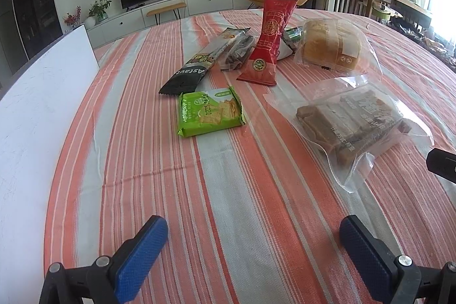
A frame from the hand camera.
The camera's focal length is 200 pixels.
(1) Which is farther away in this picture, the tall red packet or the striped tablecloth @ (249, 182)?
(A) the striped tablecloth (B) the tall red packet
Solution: (B)
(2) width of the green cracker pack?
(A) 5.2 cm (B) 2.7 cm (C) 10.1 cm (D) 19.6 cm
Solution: (A)
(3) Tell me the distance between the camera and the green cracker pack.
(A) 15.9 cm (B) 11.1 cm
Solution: (A)
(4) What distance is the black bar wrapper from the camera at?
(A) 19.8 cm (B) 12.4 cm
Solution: (A)
